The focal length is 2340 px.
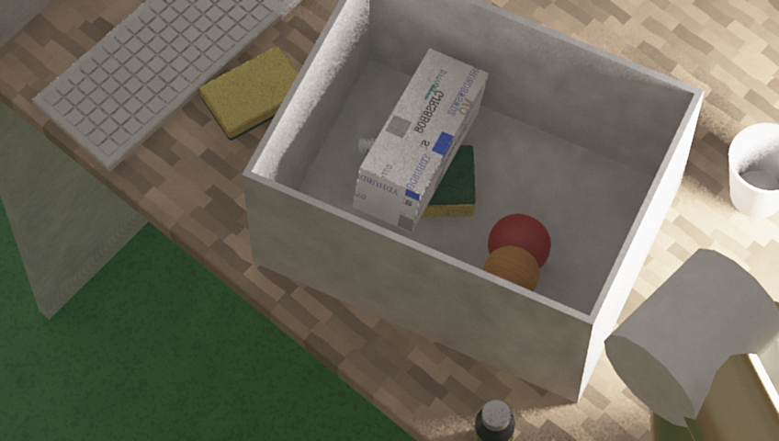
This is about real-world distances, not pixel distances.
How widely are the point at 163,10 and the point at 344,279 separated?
1.419 feet

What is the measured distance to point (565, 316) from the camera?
7.850ft

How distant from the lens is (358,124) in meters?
2.724

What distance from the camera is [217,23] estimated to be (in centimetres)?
276.6

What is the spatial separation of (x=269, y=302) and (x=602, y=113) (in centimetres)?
42.9

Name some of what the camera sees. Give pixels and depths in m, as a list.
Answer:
- bottle [494,423]: 2.467 m

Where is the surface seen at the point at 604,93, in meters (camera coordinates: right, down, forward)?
(0.236, -0.140, 2.582)

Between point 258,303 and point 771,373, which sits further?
point 258,303

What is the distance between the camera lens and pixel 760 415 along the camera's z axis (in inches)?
78.81

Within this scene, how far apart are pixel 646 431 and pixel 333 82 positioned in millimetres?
522

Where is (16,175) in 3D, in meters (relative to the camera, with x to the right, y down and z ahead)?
(-0.481, -0.059, 3.019)

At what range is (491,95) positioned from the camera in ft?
8.865

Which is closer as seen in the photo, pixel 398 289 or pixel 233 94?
pixel 398 289

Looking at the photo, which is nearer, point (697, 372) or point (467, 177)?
point (697, 372)

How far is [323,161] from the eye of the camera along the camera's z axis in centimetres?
270.3

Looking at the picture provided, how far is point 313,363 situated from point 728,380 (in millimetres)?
1429

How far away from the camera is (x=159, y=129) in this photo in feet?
8.939

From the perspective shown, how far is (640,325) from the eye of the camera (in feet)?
6.615
